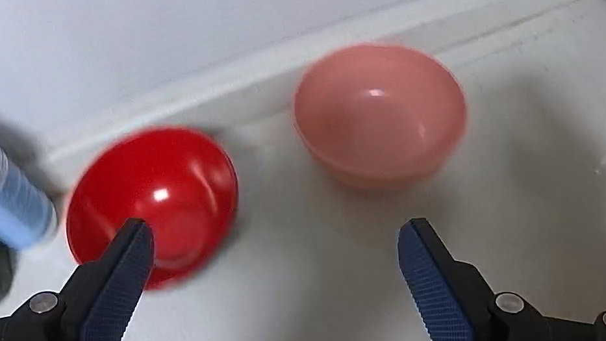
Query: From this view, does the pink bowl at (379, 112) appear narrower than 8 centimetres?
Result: no
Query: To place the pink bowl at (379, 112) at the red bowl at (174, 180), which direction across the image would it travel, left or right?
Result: left
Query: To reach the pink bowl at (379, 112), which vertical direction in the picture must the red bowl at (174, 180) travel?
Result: up
